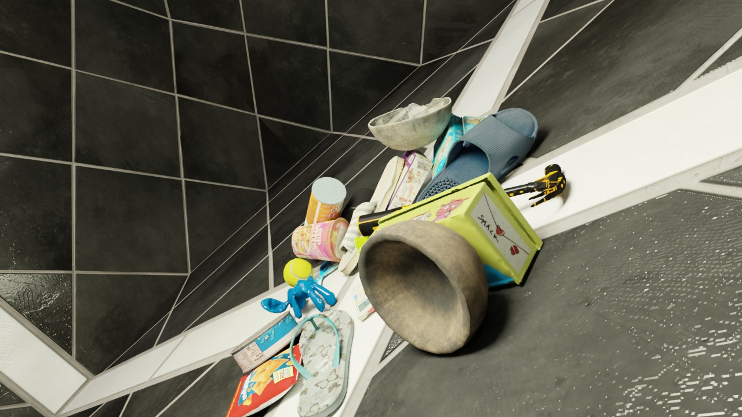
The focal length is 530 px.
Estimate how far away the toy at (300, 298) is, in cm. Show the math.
Edges: (261, 305), (336, 299)
Physical size across the line of sight ≈ 14.8 cm
Size in pixels = √((336 - 261)² + (305 - 299)²) = 75 px
Depth = focal length × physical size / size in pixels = 530 × 14.8 / 75 = 104.6 cm
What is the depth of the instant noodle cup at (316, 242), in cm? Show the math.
Edges: (292, 234), (345, 233)
Physical size across the line of sight ≈ 11.5 cm
Size in pixels = √((345 - 292)² + (234 - 233)²) = 53 px
Depth = focal length × physical size / size in pixels = 530 × 11.5 / 53 = 115.0 cm
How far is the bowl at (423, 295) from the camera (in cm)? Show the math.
Edges: (426, 221), (426, 352)
Physical size across the line of sight ≈ 15.4 cm
Size in pixels = 352 - 221 = 131 px
Depth = focal length × physical size / size in pixels = 530 × 15.4 / 131 = 62.3 cm
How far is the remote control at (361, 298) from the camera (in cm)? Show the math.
Edges: (352, 285), (367, 317)
Physical size across the line of sight ≈ 6.0 cm
Size in pixels = √((367 - 352)² + (317 - 285)²) = 35 px
Depth = focal length × physical size / size in pixels = 530 × 6.0 / 35 = 90.9 cm
